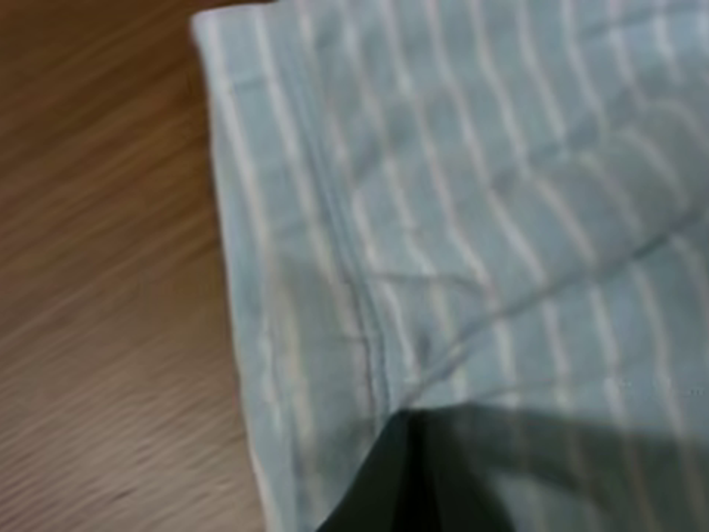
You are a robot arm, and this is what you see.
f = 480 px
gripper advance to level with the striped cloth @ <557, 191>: 0.04 meters
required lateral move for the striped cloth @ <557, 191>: Right
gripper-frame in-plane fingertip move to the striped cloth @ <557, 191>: 0.03 meters to the right, 0.04 meters up
